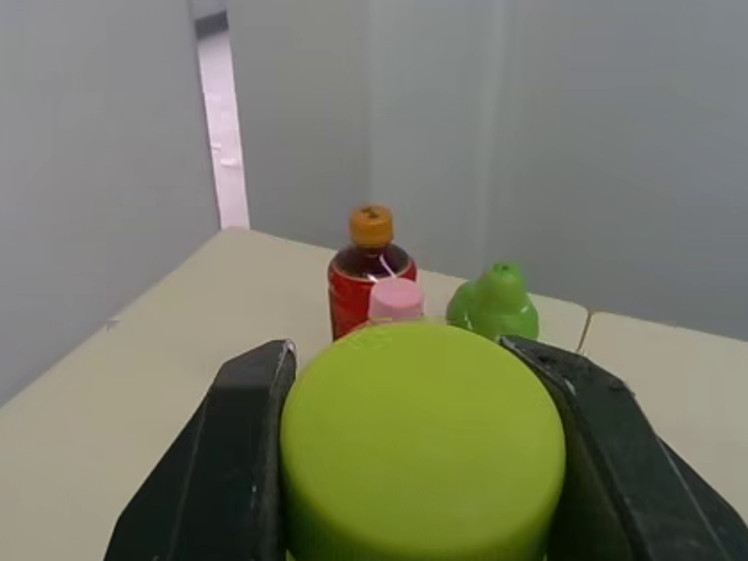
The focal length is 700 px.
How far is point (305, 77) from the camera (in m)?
0.817
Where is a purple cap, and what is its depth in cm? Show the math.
Location: (396, 296)
Endpoints: (371, 300), (422, 300)
Span in pixels = 422 - 371 = 51 px
Actual span ~ 2.8 cm
Distance = focal length * actual span / span in pixels = 700 * 2.8 / 51 = 38.4 cm
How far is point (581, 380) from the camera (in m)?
0.077
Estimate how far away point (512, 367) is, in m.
0.078
